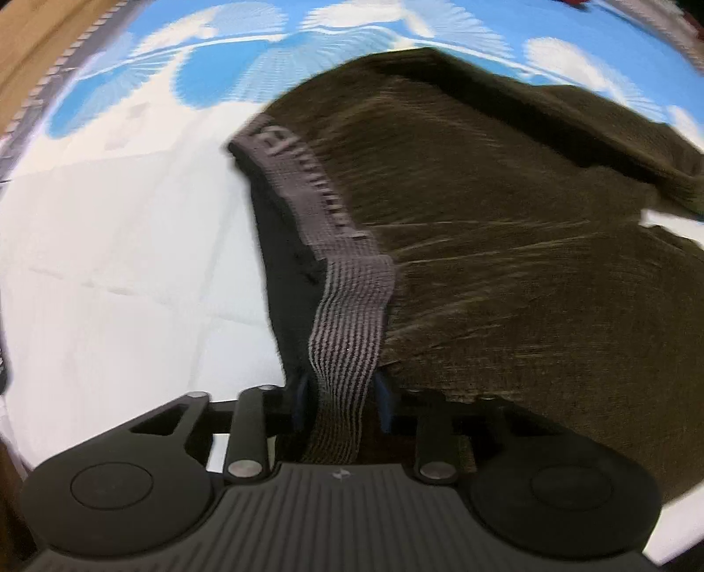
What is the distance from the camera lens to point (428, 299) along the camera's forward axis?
16.8 cm

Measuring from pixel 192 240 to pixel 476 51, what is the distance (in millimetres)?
403

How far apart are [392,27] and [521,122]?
0.252m

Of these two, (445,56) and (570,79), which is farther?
(570,79)

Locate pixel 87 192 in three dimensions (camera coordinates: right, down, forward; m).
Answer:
(-0.276, -0.110, 0.260)

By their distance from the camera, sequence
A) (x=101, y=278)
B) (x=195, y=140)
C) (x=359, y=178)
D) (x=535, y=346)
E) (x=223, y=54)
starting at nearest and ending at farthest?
1. (x=535, y=346)
2. (x=359, y=178)
3. (x=101, y=278)
4. (x=195, y=140)
5. (x=223, y=54)

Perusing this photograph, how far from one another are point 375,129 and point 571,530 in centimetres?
23.3

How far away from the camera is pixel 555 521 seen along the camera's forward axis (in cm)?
3.9

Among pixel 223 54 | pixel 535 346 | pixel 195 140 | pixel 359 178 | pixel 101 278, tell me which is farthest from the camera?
pixel 223 54

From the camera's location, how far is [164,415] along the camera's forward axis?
0.268 feet

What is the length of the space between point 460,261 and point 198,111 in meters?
0.300

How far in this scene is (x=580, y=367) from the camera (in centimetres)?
16.0

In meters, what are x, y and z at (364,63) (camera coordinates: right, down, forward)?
(0.017, -0.190, 0.220)

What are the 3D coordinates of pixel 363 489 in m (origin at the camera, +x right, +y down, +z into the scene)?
(0.004, 0.038, 0.056)

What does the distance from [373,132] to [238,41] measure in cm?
30.4

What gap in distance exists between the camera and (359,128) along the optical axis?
0.206 meters

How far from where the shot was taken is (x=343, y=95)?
21.4 cm

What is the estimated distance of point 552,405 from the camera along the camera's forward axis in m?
0.155

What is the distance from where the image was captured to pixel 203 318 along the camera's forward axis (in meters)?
0.215

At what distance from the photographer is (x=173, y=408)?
3.35 inches

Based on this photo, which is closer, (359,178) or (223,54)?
(359,178)

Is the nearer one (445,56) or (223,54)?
(445,56)

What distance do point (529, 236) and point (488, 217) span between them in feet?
0.100
